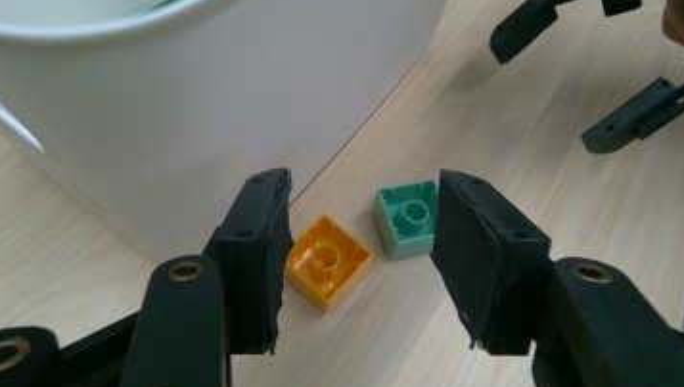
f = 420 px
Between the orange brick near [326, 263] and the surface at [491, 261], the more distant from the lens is the orange brick near [326, 263].
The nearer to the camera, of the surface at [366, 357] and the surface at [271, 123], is the surface at [271, 123].
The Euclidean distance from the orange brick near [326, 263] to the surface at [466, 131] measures 13cm.
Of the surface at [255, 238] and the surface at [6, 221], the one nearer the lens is the surface at [255, 238].
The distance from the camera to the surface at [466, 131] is 27cm.
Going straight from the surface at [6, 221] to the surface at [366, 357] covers 20cm.
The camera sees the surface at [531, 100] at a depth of 29cm.
